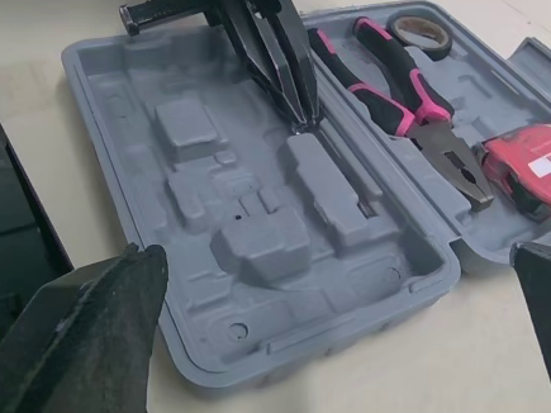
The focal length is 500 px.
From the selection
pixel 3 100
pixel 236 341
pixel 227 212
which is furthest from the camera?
pixel 3 100

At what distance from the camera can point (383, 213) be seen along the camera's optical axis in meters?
0.223

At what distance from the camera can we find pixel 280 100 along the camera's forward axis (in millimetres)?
252

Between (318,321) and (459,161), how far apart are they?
122 mm

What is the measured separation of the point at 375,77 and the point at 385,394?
185 millimetres

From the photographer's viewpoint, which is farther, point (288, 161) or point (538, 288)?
point (288, 161)

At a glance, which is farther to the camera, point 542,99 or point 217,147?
point 542,99

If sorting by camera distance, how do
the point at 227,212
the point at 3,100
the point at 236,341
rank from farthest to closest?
the point at 3,100, the point at 227,212, the point at 236,341

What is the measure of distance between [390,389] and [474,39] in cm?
24.0

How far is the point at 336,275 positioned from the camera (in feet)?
0.666

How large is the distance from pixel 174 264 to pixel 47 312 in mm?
132

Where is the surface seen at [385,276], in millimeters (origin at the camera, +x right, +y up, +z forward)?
(46, -29, 205)

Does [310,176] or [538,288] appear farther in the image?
[310,176]

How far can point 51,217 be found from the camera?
0.216 metres

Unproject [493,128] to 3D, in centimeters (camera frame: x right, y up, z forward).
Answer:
(12.1, 4.3, 26.8)

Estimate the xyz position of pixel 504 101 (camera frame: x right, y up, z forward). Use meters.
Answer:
(0.138, 0.063, 0.290)

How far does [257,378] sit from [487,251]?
113 mm

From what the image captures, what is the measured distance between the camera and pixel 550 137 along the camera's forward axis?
10.05 inches

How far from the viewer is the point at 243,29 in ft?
0.810

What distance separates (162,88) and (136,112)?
0.077 feet

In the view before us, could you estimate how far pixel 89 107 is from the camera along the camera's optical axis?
0.770 ft

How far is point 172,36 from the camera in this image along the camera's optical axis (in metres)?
0.275

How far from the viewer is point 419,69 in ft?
0.979
